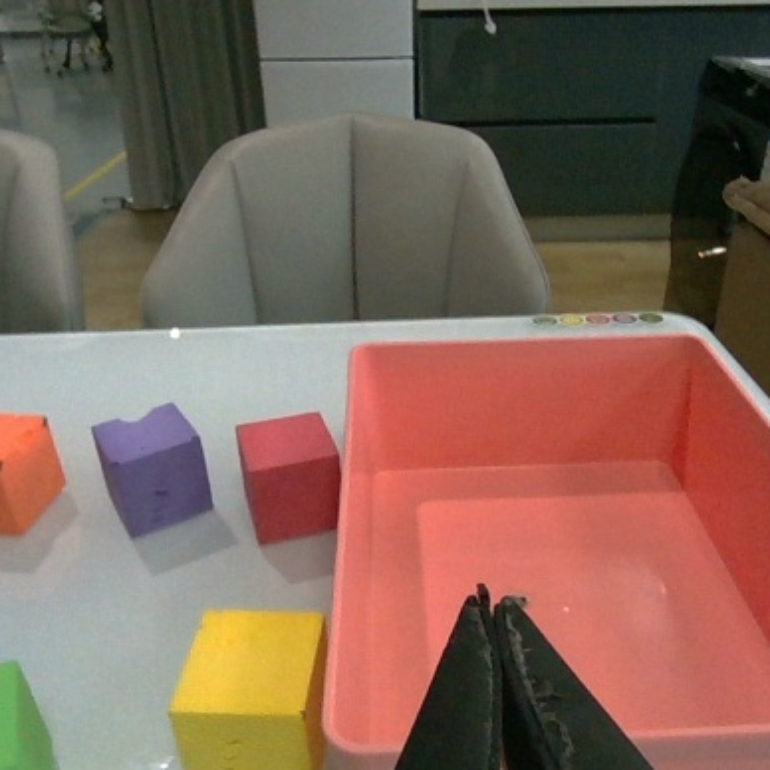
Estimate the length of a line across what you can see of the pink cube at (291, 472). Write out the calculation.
Physical span ≈ 8.1 cm
Edge pixels: (282, 417), (302, 534)
Apparent span = √((302 - 282)² + (534 - 417)²) = 119 px
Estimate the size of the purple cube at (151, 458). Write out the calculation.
Physical span ≈ 7.2 cm
Edge pixels: (141, 422), (171, 522)
Apparent span = √((171 - 141)² + (522 - 422)²) = 104 px
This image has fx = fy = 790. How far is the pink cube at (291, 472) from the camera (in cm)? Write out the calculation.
Distance from the camera = focal length × physical span / apparent span = 790 × 8.1 / 119 = 53.8 cm
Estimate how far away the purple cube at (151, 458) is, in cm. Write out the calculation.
Distance from the camera = focal length × physical span / apparent span = 790 × 7.2 / 104 = 54.7 cm
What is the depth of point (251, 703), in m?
0.342
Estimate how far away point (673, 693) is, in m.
0.420
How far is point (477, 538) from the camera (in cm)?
53.3
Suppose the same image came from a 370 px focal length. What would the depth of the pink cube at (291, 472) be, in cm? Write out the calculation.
Distance from the camera = focal length × physical span / apparent span = 370 × 8.1 / 119 = 25.2 cm
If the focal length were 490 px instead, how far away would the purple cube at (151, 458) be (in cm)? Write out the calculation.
Distance from the camera = focal length × physical span / apparent span = 490 × 7.2 / 104 = 33.9 cm
